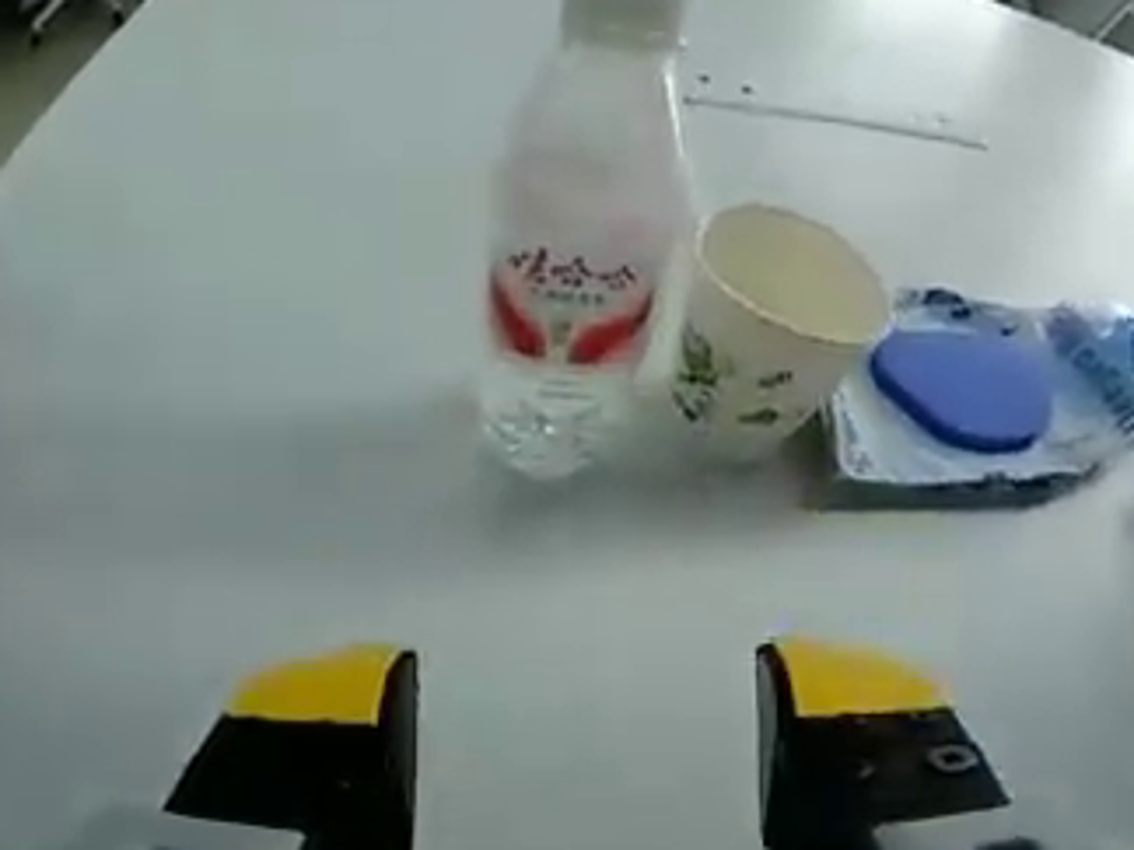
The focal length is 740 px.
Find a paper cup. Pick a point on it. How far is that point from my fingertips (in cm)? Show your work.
Where the fingertips would meet: pixel (575, 613), depth: about 12.4 cm
Paper cup: pixel (789, 337), depth: about 22.0 cm
Ahead = object depth - fingertip depth = 22.0 - 12.4 = 9.6 cm
Right of the fingertips: about 6.3 cm
Down from the fingertips: about -4.8 cm
Distance = sqrt(ahead^2 + right^2 + down^2) = sqrt(9.6^2 + 6.3^2 + (-4.8)^2) = 12.4 cm
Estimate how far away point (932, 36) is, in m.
0.775
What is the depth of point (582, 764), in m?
0.188
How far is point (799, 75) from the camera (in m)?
0.571
